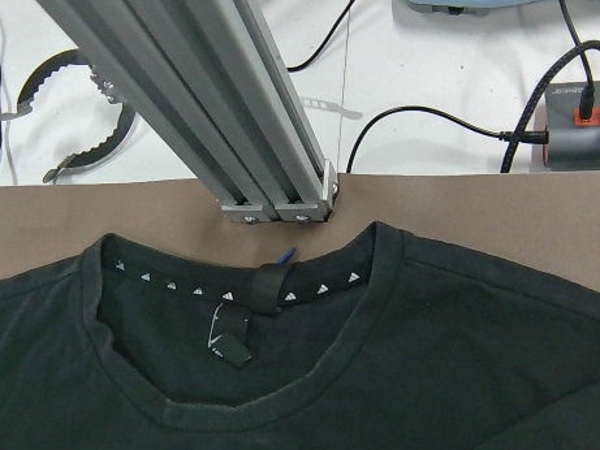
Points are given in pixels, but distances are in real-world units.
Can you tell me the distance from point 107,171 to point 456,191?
0.34 m

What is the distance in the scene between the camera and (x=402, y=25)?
1.759 feet

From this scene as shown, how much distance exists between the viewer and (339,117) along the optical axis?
520 mm

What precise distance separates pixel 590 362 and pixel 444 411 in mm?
76

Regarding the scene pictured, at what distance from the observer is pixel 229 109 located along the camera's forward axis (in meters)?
0.26

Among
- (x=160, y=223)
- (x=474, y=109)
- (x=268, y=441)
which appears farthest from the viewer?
(x=474, y=109)

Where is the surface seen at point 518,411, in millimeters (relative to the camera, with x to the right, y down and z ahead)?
(111, 95, 306)

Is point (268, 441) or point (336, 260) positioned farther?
point (336, 260)

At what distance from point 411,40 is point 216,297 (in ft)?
0.98

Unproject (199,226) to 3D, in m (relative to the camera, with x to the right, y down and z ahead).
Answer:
(-0.065, 0.001, 0.386)

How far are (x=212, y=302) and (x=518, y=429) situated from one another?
184 mm

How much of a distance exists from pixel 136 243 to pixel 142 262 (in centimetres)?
1.3

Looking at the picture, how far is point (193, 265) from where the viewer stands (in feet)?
1.23

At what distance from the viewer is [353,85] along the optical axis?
527 mm

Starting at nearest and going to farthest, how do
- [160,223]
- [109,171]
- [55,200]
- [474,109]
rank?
[160,223] < [55,200] < [474,109] < [109,171]

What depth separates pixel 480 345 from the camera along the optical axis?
0.32 metres

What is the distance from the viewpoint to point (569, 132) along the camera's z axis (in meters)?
0.43

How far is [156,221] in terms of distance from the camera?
1.300 ft

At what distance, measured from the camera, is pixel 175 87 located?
0.24 metres

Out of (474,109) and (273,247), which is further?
(474,109)

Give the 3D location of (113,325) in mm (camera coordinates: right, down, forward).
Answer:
(-119, 64, 376)

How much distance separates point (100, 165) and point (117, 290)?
0.21 metres

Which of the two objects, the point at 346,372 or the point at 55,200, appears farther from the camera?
the point at 55,200
